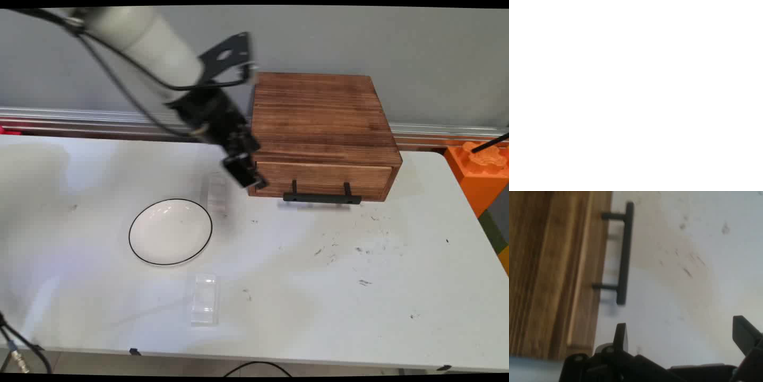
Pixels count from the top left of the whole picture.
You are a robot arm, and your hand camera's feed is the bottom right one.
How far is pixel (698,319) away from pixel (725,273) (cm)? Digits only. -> 10
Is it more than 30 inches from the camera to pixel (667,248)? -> no
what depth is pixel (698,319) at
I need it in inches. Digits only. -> 17
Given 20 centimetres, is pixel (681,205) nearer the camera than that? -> no
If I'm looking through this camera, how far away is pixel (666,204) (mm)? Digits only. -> 480
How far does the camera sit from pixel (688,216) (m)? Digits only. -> 0.47
